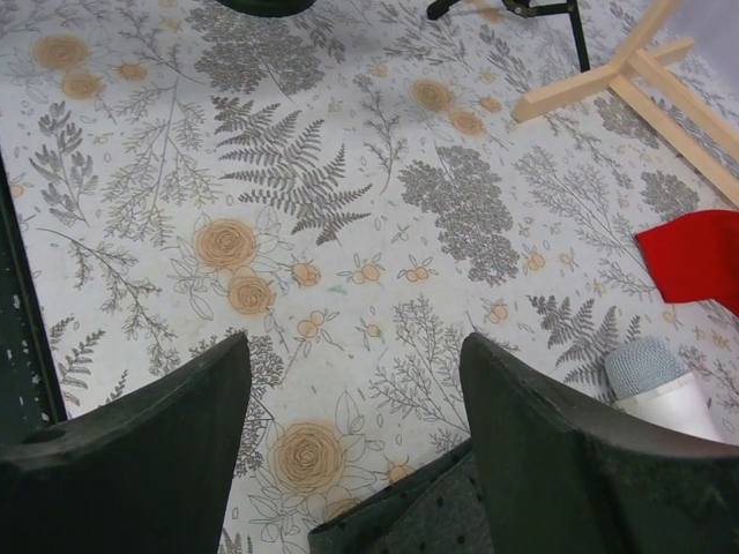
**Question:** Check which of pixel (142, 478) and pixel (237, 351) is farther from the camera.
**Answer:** pixel (237, 351)

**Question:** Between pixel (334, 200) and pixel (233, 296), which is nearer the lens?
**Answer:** pixel (233, 296)

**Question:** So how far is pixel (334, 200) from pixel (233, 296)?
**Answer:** 4.1 inches

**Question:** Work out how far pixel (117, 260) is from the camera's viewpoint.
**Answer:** 12.0 inches

